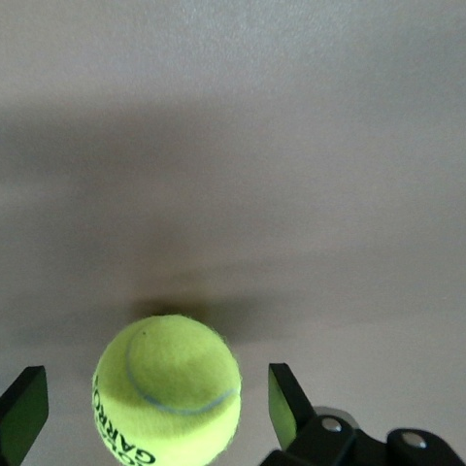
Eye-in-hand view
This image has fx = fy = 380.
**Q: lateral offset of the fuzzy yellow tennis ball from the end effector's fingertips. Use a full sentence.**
Compared with the fingertips, the fuzzy yellow tennis ball sits off to the side by 0.004 m right.

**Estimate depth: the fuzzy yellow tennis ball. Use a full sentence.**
The distance from the camera to the fuzzy yellow tennis ball is 0.151 m.

